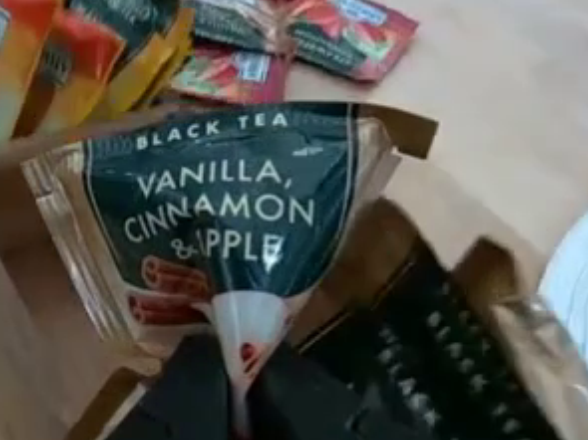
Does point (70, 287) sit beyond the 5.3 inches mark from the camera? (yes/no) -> yes
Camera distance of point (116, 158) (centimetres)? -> I'd estimate 10.4 centimetres.
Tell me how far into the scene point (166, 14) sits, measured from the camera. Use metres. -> 0.199 metres.
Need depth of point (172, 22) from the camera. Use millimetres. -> 199 millimetres.
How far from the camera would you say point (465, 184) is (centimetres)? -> Looks like 28.2 centimetres.
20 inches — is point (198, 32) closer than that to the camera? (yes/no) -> yes
